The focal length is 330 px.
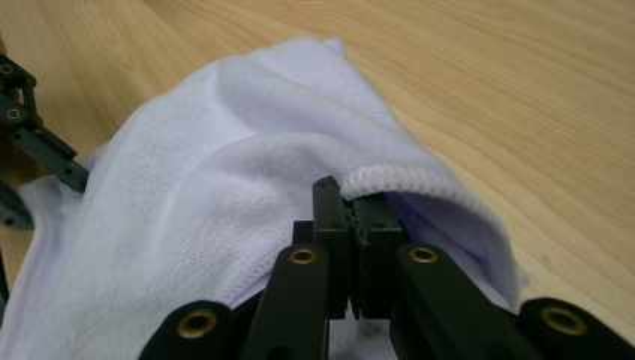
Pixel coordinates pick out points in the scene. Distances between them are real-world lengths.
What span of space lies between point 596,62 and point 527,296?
0.514ft

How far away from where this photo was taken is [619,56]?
0.198 metres

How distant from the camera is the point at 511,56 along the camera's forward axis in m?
0.212

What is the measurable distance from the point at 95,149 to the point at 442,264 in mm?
239

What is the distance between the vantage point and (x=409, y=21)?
0.244 m

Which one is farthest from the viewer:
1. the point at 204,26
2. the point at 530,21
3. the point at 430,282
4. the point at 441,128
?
the point at 204,26

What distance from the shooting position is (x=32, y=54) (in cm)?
30.5

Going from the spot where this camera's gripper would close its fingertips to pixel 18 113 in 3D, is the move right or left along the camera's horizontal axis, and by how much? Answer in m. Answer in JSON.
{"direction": "left", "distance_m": 0.159}

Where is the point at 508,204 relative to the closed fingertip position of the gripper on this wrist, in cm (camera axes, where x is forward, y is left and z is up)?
(5.0, -8.7, -0.6)

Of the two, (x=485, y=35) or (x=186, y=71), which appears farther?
(x=186, y=71)

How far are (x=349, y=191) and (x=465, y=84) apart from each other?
0.505ft

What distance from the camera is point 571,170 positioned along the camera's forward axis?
0.166 m

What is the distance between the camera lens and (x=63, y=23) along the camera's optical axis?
12.86 inches

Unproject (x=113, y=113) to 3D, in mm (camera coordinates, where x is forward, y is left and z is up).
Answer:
(244, 154, 50)

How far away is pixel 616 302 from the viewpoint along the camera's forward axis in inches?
5.33

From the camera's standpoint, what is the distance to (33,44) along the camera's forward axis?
0.314 meters

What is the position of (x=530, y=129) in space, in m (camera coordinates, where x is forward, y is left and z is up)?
(0.182, -0.120, 0.028)

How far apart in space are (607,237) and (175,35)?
12.93 inches

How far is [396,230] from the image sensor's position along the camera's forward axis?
74 mm

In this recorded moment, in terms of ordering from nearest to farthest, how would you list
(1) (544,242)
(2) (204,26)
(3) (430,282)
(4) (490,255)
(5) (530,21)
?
(3) (430,282), (4) (490,255), (1) (544,242), (5) (530,21), (2) (204,26)

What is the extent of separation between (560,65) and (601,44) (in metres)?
0.031

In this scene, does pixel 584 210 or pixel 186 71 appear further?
pixel 186 71

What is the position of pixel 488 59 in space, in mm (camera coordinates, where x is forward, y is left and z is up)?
(213, -113, 79)

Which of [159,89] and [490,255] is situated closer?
[490,255]

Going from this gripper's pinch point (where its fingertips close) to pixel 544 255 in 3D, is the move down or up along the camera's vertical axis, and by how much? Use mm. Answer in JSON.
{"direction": "down", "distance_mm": 28}

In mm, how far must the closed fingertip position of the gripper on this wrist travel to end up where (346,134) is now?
29
